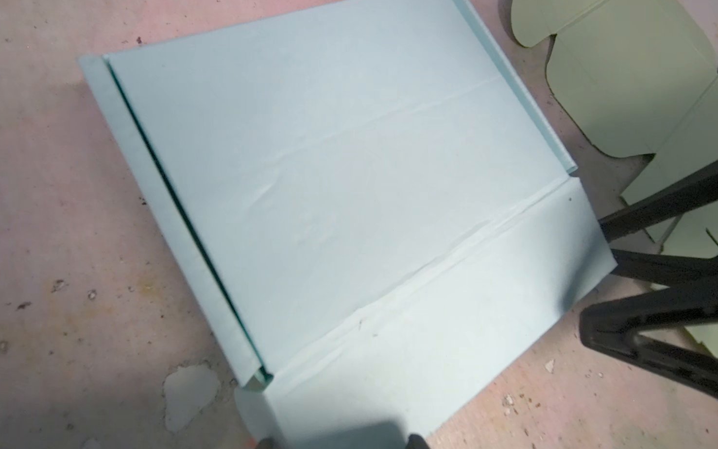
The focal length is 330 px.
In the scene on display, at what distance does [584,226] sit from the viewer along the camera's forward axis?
143 millimetres

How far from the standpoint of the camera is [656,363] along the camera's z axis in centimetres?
11.5

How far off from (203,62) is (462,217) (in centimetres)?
10.0

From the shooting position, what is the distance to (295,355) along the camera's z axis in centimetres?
8.6

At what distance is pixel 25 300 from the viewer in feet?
0.336

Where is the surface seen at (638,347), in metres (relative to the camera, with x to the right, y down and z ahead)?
(0.095, 0.040, 0.114)

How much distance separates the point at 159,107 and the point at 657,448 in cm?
26.3

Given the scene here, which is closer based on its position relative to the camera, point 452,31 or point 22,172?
point 22,172

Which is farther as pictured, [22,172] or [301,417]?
[22,172]

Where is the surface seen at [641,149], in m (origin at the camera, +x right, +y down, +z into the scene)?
(0.191, -0.046, 0.243)

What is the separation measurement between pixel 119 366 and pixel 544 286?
157 millimetres

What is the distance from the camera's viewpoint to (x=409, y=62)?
140 mm

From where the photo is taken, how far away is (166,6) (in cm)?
16.1

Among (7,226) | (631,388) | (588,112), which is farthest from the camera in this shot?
(588,112)

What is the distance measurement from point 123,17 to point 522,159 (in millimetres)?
185

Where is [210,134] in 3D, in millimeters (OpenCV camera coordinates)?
(-46, -25, 100)

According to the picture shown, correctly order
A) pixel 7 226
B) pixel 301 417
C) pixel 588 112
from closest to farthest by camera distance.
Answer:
pixel 301 417 → pixel 7 226 → pixel 588 112

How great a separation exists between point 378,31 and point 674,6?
1.123 ft

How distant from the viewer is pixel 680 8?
13.02 inches

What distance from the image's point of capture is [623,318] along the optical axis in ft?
0.369

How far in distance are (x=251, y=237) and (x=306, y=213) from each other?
0.018 metres

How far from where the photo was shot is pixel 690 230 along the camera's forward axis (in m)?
0.232
